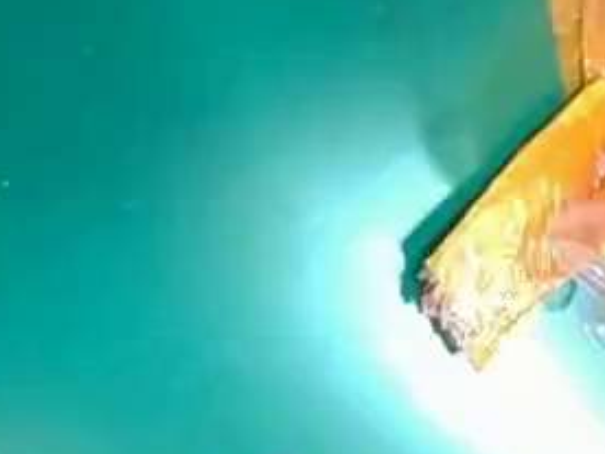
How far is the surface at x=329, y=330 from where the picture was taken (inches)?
About 17.5 inches.
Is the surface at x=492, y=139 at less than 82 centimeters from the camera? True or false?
true
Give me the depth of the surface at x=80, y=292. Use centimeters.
Somewhere near 31.8 centimeters.
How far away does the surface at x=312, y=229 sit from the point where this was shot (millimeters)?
395 millimeters from the camera.
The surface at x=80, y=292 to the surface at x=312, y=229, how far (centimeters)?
Looks like 11.2 centimeters.
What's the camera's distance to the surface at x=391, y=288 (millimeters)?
Around 462 millimeters.
